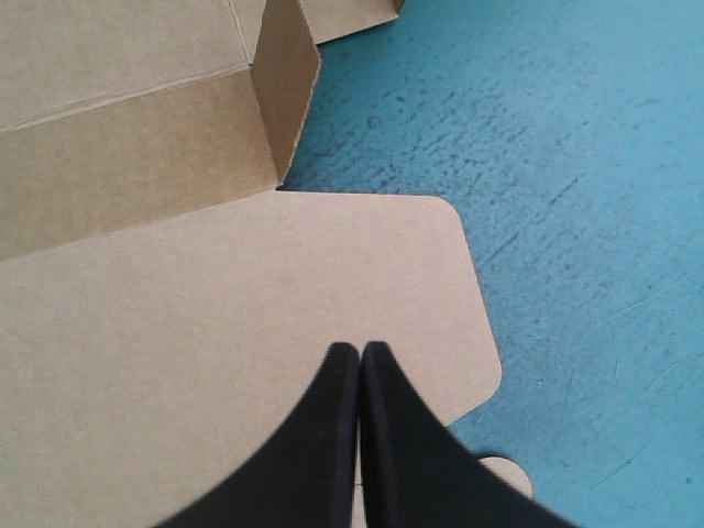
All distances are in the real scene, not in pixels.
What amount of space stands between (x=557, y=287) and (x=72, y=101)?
32.9 centimetres

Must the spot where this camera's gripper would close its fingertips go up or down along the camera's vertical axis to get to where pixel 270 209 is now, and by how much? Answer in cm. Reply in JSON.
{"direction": "up", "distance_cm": 4.9}

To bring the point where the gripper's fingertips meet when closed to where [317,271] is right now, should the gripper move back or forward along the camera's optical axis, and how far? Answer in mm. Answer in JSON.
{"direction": "forward", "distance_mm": 194}

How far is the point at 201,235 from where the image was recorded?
31.3cm

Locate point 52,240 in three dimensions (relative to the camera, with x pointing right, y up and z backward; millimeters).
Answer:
(-173, -1, -318)

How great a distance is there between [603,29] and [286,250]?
25.5 cm

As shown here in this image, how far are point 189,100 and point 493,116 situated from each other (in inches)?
7.69

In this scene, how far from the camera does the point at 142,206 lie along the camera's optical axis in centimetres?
31.9

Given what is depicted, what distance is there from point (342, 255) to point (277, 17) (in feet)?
0.451

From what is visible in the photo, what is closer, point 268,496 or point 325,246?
point 268,496

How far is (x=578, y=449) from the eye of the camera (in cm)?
32.8

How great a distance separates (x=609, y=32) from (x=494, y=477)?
1.212 feet

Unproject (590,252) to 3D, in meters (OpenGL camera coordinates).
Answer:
(0.151, -0.009, -0.344)

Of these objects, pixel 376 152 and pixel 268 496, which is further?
pixel 376 152

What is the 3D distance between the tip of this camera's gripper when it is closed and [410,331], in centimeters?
20.3

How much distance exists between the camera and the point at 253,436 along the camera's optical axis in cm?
31.8

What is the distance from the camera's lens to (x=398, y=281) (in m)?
0.319

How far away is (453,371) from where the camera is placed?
32.4cm

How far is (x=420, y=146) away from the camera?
1.152 ft

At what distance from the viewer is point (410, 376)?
1.055ft

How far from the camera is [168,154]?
1.092ft

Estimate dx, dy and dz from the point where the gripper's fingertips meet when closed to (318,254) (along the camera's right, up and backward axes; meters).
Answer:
(-0.020, 0.023, -0.194)

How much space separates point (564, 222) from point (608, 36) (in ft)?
0.424

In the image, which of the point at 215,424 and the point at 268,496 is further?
the point at 215,424

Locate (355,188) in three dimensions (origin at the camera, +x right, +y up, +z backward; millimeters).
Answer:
(3, 32, -347)
